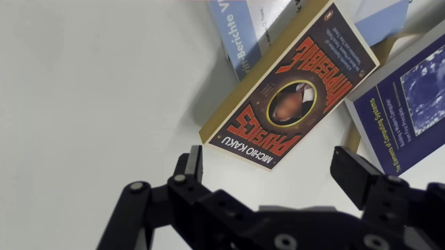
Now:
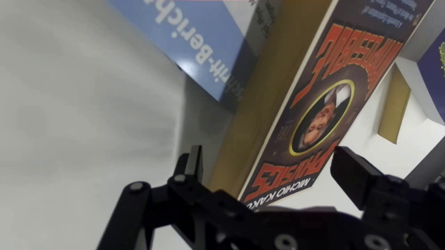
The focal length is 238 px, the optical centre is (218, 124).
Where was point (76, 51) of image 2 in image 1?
[190, 36]
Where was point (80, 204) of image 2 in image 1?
[152, 112]
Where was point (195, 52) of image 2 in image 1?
[238, 51]
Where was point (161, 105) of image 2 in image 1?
[211, 76]
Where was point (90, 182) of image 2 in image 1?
[162, 101]
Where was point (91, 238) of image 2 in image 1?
[144, 137]
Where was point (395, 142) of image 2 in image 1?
hidden
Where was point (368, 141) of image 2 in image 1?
hidden
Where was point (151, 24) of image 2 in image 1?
[225, 33]
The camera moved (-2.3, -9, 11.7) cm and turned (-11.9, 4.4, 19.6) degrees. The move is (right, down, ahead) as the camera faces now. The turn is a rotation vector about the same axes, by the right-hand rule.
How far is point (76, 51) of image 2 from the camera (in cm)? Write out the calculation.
Same point in image 1: (190, 36)
Lens distortion: small
Corrected for the turn = (190, 36) rotated by (11.9, -4.4, -19.6) degrees = (127, -7)
Parallax in y = -7 − 51 = -58 px
Pixels from centre = -7 − 124 = -131 px
Depth = (focal length × move down − pixels from centre × move ahead) / parallax = (238 × (-9) − (-131) × 11.7) / (-58) = (-2142 − (-1532.7)) / (-58) = -609.3 / (-58) = 10.5 cm
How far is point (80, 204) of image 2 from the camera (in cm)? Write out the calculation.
Same point in image 1: (152, 112)
Lens distortion: small
Corrected for the turn = (152, 112) rotated by (11.9, -4.4, -19.6) degrees = (122, 89)
Parallax in y = 89 − 204 = -115 px
Pixels from centre = 89 − 124 = -35 px
Depth = (focal length × move down − pixels from centre × move ahead) / parallax = (238 × (-9) − (-35) × 11.7) / (-115) = (-2142 − (-409.5)) / (-115) = -1732.5 / (-115) = 15.1 cm
